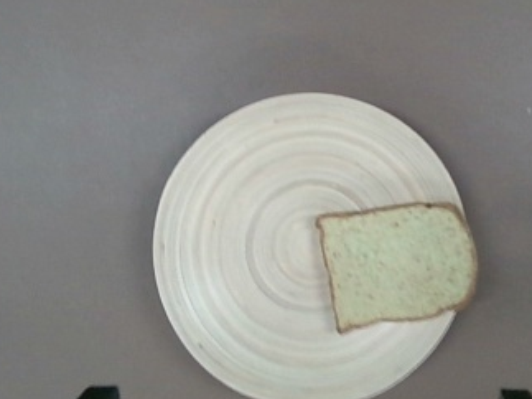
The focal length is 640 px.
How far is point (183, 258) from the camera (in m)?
0.627
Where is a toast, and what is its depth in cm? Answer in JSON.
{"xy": [397, 266], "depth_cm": 62.3}
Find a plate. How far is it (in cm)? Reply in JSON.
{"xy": [238, 276], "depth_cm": 63.6}
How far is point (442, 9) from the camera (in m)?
0.645
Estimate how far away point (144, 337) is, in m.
0.643
